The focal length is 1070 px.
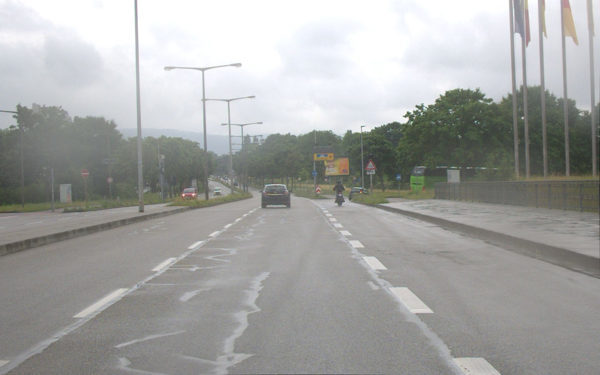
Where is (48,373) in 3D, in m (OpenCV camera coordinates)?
(-1.87, 1.41, 8.02)

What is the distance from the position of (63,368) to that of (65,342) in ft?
4.43

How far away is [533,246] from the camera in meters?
22.0

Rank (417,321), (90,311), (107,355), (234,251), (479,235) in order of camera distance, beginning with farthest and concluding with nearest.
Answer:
(479,235) → (234,251) → (90,311) → (417,321) → (107,355)

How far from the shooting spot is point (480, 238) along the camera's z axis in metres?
25.7

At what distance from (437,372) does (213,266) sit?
34.0ft

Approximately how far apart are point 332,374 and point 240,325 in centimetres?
284

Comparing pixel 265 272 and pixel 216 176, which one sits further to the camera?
pixel 216 176

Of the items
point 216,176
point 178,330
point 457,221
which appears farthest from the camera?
point 216,176

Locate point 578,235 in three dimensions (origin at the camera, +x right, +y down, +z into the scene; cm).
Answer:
(587, 107, 2238)

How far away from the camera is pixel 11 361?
27.9 feet

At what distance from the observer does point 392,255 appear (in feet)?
66.9

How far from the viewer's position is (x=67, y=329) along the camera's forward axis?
10.6 meters

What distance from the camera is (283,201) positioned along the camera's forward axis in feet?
205

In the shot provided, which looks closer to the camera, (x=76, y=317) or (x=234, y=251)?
(x=76, y=317)

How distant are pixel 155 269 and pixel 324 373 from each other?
31.4 feet

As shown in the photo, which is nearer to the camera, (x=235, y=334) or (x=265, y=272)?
(x=235, y=334)

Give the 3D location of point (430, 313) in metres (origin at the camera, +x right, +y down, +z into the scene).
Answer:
(1.43, 1.39, 11.56)

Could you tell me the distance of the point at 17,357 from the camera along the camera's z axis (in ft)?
28.9

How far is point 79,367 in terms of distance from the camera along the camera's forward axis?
8.18 m

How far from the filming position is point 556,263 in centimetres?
1811

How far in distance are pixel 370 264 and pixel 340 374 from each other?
1013 cm

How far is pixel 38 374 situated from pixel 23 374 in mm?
159
